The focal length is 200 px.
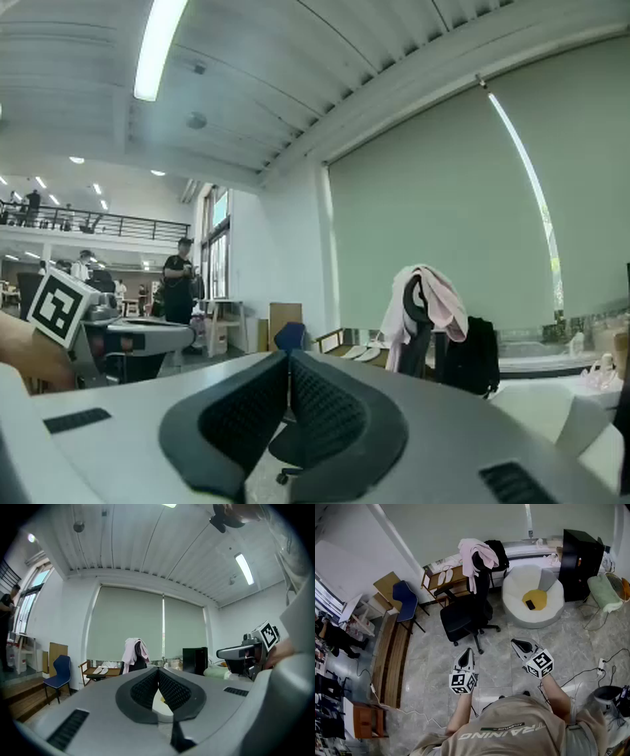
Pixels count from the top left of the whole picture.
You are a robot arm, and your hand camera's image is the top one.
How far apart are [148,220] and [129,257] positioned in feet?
4.974

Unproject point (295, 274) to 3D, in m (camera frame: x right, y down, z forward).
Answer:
(-0.217, 0.259, 2.271)

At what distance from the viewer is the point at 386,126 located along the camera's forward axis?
1749 mm

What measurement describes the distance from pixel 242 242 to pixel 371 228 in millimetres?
2340

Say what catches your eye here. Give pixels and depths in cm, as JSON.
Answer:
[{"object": "pink clothing", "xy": [443, 300], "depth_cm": 67.5}]

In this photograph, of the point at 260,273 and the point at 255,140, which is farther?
the point at 260,273

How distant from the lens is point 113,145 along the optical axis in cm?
147.6

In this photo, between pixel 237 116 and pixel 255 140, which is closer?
pixel 237 116

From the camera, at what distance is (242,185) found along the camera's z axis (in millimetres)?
2829

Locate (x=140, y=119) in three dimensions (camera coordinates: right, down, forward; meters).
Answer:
(-1.888, -1.484, 1.492)

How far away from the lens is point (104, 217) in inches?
187.36

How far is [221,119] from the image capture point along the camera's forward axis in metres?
1.835

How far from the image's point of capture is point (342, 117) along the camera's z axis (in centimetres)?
185.1

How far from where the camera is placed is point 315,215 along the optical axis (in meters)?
2.122

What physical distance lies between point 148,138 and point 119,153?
39.4cm

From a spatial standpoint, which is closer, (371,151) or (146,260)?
(371,151)

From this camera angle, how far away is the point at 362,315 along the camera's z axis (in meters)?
1.868

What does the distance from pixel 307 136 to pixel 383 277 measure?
177.7cm
